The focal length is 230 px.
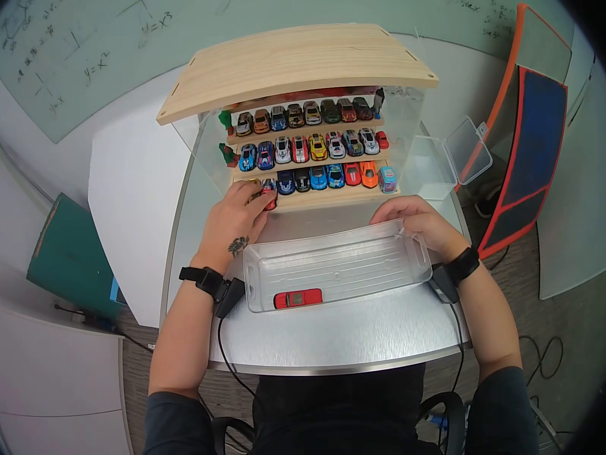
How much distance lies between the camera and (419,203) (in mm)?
323

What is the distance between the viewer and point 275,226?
417 millimetres

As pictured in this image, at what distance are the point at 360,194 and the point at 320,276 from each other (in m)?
0.17

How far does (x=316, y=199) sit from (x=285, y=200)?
0.06 m

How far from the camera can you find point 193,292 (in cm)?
31.4

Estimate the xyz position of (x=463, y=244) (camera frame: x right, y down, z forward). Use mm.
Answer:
(246, 25, 292)

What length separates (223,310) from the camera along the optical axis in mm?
330

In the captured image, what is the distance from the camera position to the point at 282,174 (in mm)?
427

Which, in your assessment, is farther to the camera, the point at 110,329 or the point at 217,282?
the point at 110,329

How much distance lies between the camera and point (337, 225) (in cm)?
41.1

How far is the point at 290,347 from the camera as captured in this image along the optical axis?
32.7cm

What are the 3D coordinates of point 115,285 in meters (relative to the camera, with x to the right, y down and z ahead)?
(-0.974, 0.308, 0.895)

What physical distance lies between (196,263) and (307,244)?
0.605 feet

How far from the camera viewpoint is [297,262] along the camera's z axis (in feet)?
1.26

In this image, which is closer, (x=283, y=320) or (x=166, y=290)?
(x=283, y=320)

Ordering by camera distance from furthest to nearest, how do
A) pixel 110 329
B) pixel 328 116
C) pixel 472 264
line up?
1. pixel 110 329
2. pixel 328 116
3. pixel 472 264

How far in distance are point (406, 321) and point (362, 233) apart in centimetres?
16.3

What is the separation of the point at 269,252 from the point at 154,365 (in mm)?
276

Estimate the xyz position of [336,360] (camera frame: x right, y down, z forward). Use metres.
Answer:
(0.054, 0.201, 0.312)

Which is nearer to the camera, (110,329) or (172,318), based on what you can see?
(172,318)

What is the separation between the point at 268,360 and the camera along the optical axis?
1.047ft

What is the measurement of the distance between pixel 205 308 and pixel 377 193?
0.35m

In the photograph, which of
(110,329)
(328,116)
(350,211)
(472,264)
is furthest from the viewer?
(110,329)
